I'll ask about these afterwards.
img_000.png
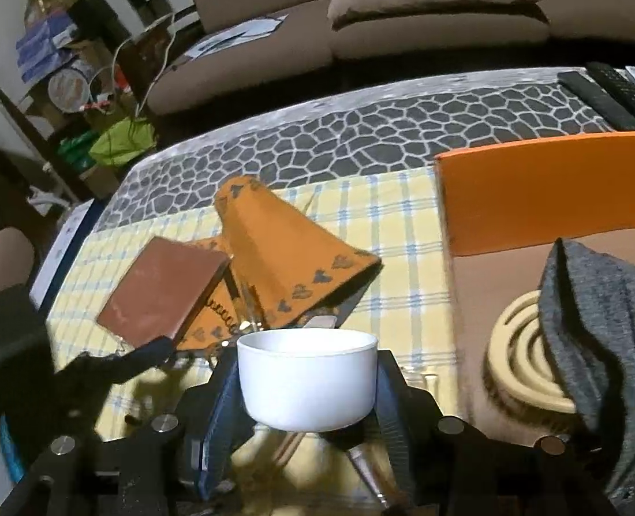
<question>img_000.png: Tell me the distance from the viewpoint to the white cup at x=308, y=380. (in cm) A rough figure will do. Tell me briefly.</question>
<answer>Approximately 9 cm.</answer>
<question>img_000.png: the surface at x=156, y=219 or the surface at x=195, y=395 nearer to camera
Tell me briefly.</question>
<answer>The surface at x=195, y=395 is in front.</answer>
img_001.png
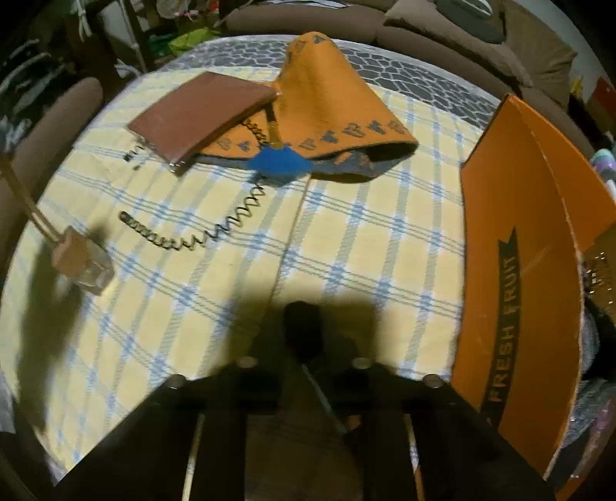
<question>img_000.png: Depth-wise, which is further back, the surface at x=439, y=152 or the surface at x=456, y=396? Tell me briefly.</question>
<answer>I'd go with the surface at x=439, y=152.</answer>
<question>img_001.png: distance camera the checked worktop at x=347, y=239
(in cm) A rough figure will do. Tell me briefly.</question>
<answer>Somewhere near 14 cm.</answer>
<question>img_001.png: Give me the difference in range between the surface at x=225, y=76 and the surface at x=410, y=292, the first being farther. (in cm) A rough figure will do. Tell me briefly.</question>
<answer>By about 6 cm.</answer>
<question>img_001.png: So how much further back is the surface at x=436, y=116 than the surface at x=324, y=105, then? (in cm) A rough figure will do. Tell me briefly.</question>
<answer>My estimate is 5 cm.</answer>
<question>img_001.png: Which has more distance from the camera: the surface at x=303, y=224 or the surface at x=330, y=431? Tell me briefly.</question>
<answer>The surface at x=303, y=224 sits farther back.</answer>
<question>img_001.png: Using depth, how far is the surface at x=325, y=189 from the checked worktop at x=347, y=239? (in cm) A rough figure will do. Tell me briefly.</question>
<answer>4 cm</answer>
